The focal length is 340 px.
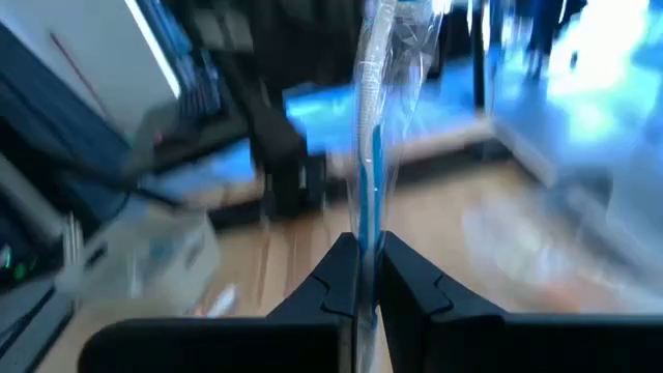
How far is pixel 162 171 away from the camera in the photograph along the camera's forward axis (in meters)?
0.81

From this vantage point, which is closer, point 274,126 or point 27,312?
point 274,126

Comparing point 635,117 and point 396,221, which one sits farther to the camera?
point 635,117

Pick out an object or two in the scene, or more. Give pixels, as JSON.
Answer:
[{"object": "wrapped blue toothbrush", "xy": [374, 155]}]

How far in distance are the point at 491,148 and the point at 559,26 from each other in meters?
2.81

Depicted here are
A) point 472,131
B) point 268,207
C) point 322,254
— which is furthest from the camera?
point 472,131

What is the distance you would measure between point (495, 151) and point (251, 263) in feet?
1.44

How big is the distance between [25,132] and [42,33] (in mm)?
3392

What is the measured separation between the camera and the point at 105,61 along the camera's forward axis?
306.1cm

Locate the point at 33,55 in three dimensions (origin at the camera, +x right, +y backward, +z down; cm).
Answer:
(-233.8, -254.8, -100.5)

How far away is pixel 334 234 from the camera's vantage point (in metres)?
0.52

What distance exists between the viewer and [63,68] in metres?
2.97

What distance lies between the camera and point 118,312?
0.48 m

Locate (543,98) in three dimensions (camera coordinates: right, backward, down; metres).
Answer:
(1.556, -2.518, -0.662)

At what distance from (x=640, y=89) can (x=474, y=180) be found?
8.584 feet

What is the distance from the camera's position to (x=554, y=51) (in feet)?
9.48

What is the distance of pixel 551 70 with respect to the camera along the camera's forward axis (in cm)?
289.7

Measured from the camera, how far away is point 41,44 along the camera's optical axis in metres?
2.85
